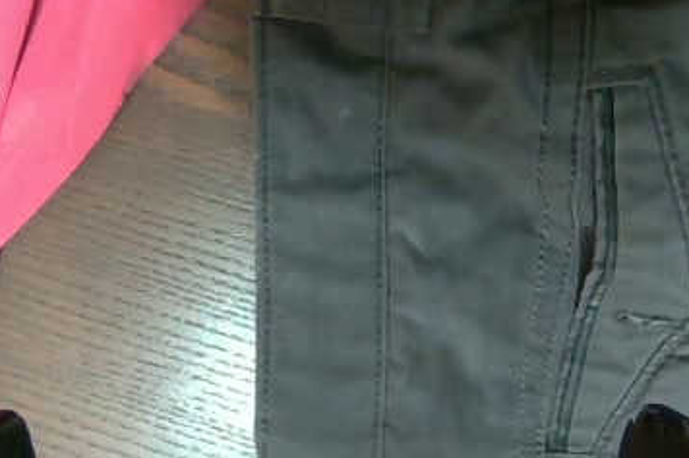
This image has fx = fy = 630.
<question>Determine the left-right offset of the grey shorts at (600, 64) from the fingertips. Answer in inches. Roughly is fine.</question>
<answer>Right 3 inches</answer>
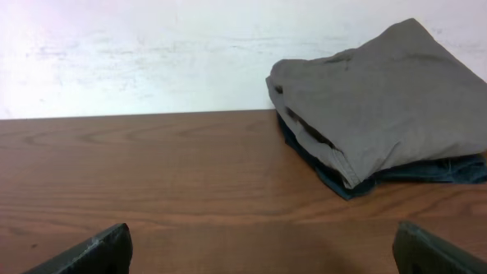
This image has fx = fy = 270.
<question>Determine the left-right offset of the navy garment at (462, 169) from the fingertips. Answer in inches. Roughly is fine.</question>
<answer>Right 11 inches</answer>
